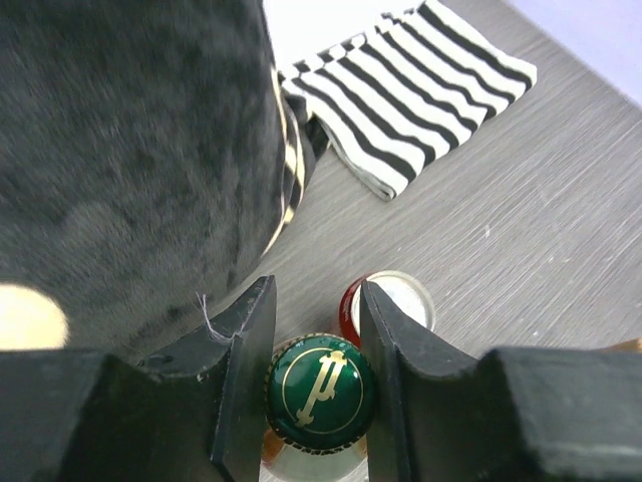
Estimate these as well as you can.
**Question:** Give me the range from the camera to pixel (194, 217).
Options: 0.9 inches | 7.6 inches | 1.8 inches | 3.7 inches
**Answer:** 7.6 inches

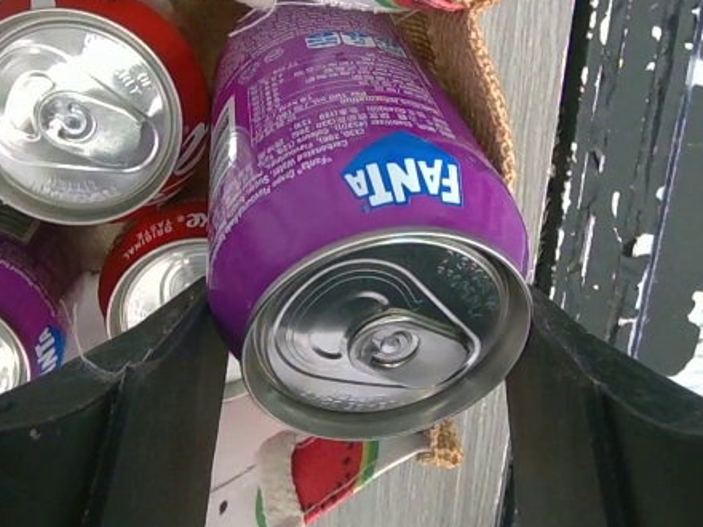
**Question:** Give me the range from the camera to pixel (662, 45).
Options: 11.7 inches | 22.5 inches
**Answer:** 11.7 inches

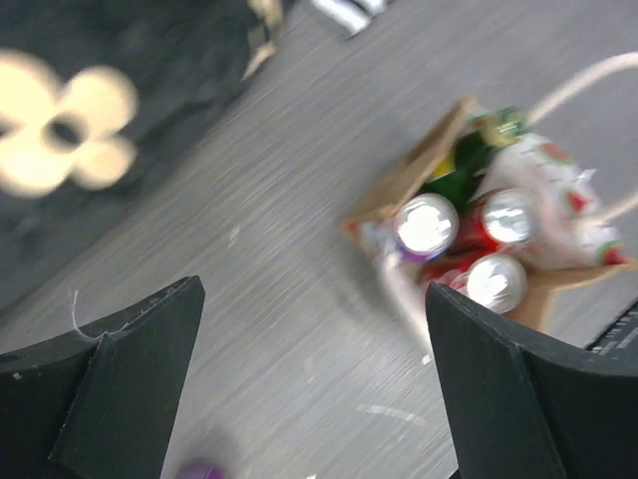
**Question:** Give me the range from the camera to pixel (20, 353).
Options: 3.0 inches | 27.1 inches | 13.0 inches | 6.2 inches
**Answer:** 3.0 inches

